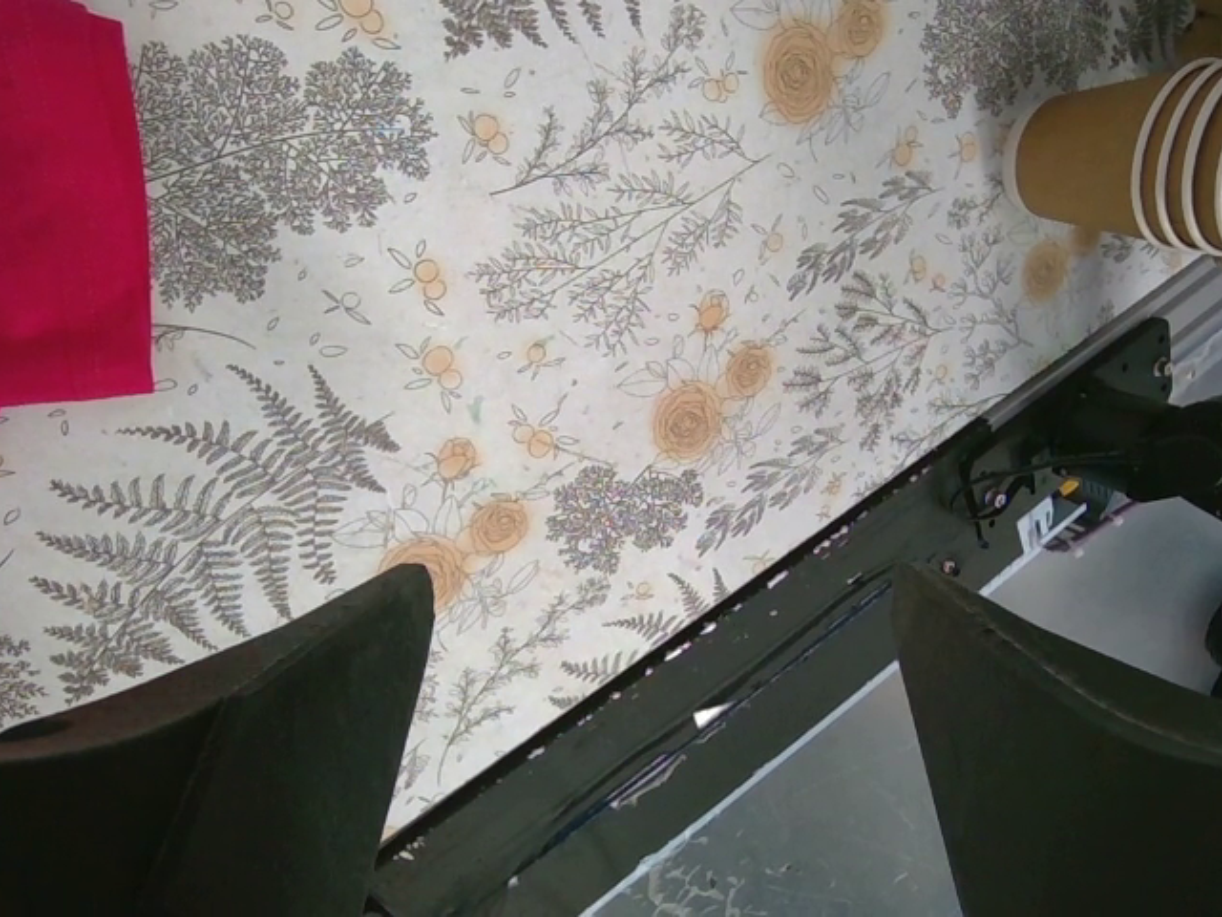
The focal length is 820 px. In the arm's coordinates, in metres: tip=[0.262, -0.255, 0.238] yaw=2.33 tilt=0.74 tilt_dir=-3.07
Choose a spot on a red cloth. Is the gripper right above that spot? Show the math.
Red cloth: pixel (8, 249)
Where the gripper would land: (395, 358)
Gap right in the picture ~ -0.116 m
Gap up in the picture ~ 0.048 m
Picture right, in the arm's axes = (cos(yaw), sin(yaw)) = (cos(2.33), sin(2.33)) = (-0.688, 0.725)
Picture up, in the arm's axes = (-sin(yaw), cos(yaw)) = (-0.725, -0.688)
Move = gap right * picture right + gap up * picture up = -0.116 * (-0.688, 0.725) + 0.048 * (-0.725, -0.688) = (0.045, -0.117) m
New position = tip + move = (0.262, -0.255) + (0.045, -0.117) = (0.307, -0.372) m
Distance to move = sqrt(0.045**2 + (-0.117)**2) = 0.125 m
Lined up (within 0.02 m)? 0.125 >= 0.02, so no
